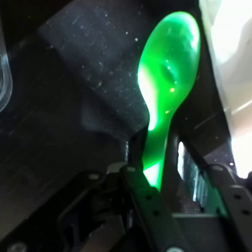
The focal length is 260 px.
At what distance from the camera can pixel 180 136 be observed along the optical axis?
0.553 feet

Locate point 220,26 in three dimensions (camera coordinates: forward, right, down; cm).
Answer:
(14.2, 5.1, -5.4)

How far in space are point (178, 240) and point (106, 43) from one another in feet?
0.377

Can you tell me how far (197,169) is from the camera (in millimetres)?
137

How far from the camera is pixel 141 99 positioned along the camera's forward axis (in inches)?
6.39

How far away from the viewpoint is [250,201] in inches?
3.82

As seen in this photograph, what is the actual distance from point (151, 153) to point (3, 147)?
102 mm

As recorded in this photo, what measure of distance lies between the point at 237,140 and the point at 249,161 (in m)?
0.019

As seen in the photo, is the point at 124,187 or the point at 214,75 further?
the point at 214,75

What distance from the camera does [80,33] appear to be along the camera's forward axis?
14.9 centimetres

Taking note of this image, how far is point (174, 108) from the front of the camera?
145 millimetres

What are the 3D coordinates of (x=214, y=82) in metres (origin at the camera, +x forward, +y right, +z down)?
(0.157, 0.053, -0.026)

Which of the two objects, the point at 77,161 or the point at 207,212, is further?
the point at 77,161

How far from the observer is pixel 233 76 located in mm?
154

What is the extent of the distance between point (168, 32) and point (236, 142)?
3.35 inches

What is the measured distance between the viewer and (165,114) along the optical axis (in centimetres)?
14.5

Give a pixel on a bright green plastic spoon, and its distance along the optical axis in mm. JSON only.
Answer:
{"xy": [162, 100], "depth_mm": 141}

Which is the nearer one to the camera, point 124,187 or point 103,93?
point 124,187
